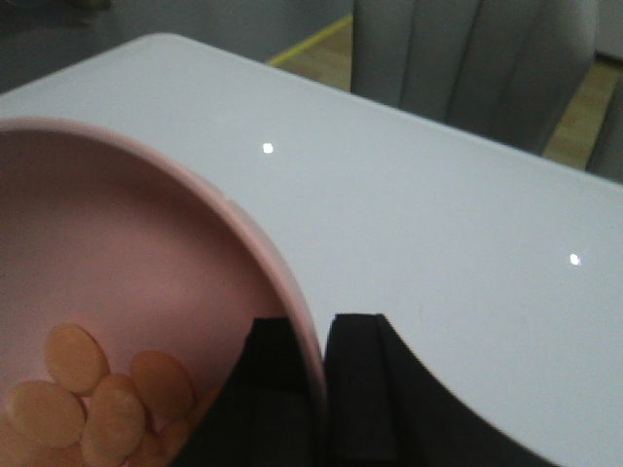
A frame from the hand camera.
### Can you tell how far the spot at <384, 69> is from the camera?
1094 mm

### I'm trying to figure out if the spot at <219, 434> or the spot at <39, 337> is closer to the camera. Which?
The spot at <219, 434>

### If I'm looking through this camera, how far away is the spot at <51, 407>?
156 mm

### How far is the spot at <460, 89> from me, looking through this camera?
1092 mm

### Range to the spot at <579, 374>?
379 mm

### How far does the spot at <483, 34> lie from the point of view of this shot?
1009 mm

